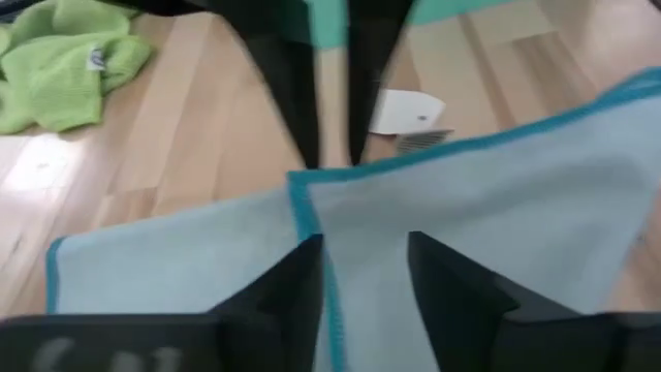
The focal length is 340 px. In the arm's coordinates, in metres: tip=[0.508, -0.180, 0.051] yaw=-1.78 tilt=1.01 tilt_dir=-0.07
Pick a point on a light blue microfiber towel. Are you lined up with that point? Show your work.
Light blue microfiber towel: at (531, 195)
Spot straight below the gripper: (381, 296)
Offset right in the picture ≈ 0.073 m
Offset up in the picture ≈ 0.039 m
Picture right, in the arm's axes = (cos(yaw), sin(yaw)) = (cos(-1.78), sin(-1.78)) = (-0.208, -0.978)
Picture up, in the arm's axes = (-sin(yaw), cos(yaw)) = (0.978, -0.208)
Move = offset right * picture right + offset up * picture up = 0.073 * (-0.208, -0.978) + 0.039 * (0.978, -0.208) = (0.023, -0.080) m
Goal = tip + move = (0.508, -0.180) + (0.023, -0.080) = (0.531, -0.260) m
Distance to move = sqrt(0.023^2 + (-0.080)^2) = 0.083 m
Lined up (within 0.02 m)? 0.083 >= 0.02, so no
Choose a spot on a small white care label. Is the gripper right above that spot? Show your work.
Small white care label: at (95, 61)
Spot straight below the gripper: (381, 296)
Offset right in the picture ≈ -0.228 m
Offset up in the picture ≈ 0.211 m
Picture right, in the arm's axes = (cos(yaw), sin(yaw)) = (cos(-1.78), sin(-1.78)) = (-0.208, -0.978)
Picture up, in the arm's axes = (-sin(yaw), cos(yaw)) = (0.978, -0.208)
Move = offset right * picture right + offset up * picture up = -0.228 * (-0.208, -0.978) + 0.211 * (0.978, -0.208) = (0.254, 0.179) m
Goal = tip + move = (0.508, -0.180) + (0.254, 0.179) = (0.762, -0.001) m
Distance to move = sqrt(0.254^2 + 0.179^2) = 0.311 m
Lined up (within 0.02 m)? 0.311 >= 0.02, so no
